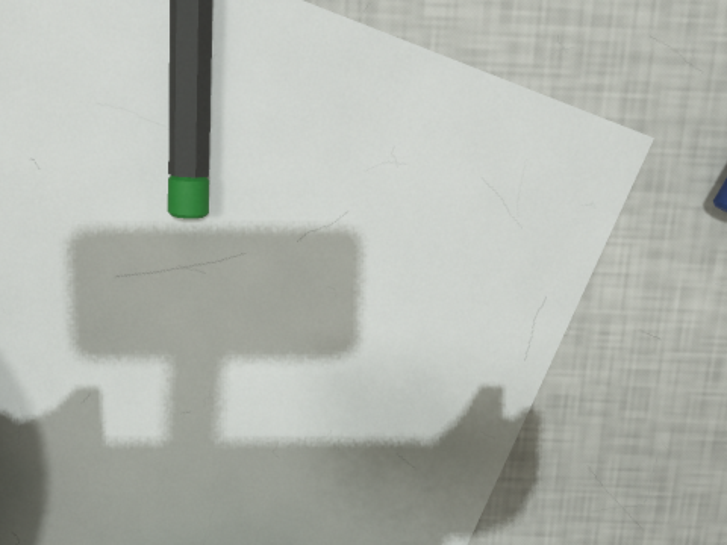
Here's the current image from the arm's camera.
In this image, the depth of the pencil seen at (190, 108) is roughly 180 mm.
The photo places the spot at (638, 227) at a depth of 203 mm.
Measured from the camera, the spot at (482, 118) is 193 mm away.
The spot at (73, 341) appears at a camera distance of 203 mm.
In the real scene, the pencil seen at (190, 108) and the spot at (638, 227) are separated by 125 mm, point to point.
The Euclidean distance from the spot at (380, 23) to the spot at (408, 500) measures 136 mm.
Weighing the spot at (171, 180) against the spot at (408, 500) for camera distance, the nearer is the spot at (171, 180).
